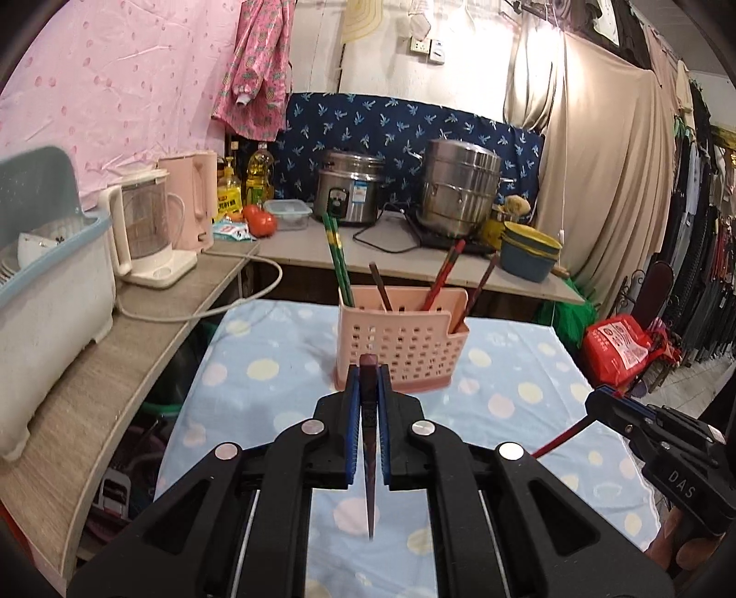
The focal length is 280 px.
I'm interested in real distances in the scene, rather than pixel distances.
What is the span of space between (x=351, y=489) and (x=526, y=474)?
28.0cm

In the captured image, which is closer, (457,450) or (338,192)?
(457,450)

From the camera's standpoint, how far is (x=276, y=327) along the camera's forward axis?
0.508 metres

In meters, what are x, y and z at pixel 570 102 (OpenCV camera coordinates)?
(0.862, -0.839, 0.750)

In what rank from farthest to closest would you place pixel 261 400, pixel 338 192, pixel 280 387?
pixel 338 192 → pixel 280 387 → pixel 261 400

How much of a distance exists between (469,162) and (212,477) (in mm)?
926

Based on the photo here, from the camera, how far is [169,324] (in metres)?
0.365

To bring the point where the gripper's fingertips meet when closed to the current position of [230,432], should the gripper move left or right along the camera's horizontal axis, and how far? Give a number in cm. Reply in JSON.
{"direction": "left", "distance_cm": 17.5}

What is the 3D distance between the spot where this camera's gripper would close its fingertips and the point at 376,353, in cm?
23.6

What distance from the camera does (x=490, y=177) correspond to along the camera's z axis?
0.806 m

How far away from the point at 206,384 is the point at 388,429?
1.259 feet

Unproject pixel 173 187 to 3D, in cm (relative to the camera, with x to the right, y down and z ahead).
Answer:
(-42.8, -24.4, 48.0)

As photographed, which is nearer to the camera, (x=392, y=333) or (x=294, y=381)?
(x=392, y=333)

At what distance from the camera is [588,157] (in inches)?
33.64

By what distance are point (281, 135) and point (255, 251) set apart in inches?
28.37

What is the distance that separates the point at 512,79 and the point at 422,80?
1.497ft

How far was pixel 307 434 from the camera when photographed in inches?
2.87

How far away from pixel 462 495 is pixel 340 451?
0.036m

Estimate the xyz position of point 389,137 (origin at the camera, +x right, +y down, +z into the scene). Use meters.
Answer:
(0.091, -0.680, 1.058)

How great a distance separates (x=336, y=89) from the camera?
40.33 inches

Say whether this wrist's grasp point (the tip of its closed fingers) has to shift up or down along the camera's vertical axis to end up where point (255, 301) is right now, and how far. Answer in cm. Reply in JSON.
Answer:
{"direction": "up", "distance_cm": 3.0}

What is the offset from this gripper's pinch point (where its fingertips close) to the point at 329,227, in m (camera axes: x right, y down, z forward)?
(-0.046, -0.121, 0.200)

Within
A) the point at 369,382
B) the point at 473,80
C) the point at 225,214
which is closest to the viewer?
the point at 369,382

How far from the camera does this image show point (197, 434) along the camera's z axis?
0.284m

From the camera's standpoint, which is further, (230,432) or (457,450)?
(230,432)

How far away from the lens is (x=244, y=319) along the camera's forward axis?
1.672 feet

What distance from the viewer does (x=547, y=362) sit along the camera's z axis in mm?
505
